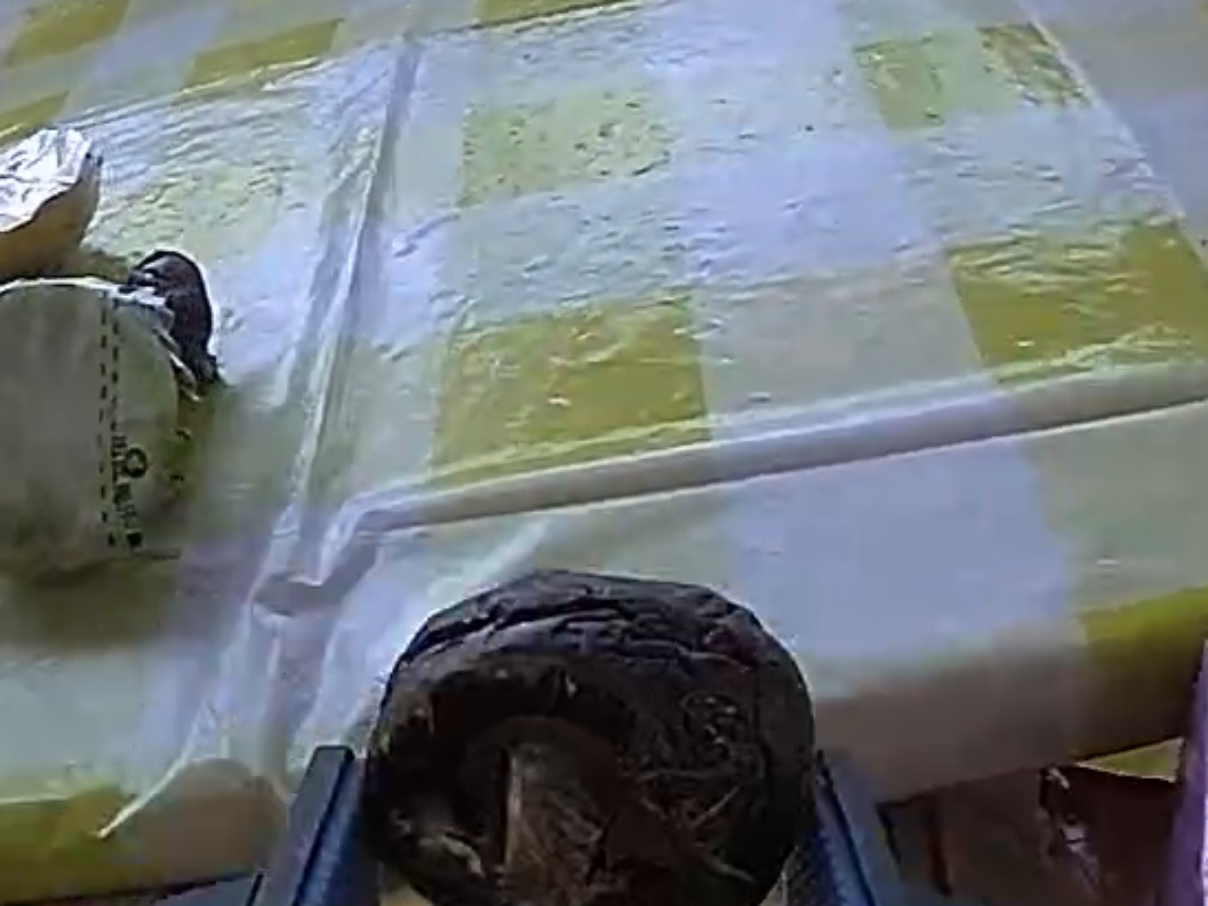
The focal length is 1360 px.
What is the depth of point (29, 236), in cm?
35.0
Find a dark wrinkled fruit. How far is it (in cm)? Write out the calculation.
Location: (587, 761)
Opposite edges: (372, 746), (810, 794)
Apparent size = √((810 − 372)² + (794 − 746)²) = 441 px
Real size ≈ 3.7 cm
Depth = focal length × real size / apparent size = 1360 × 3.7 / 441 = 11.4 cm
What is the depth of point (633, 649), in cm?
10.8
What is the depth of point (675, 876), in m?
0.106
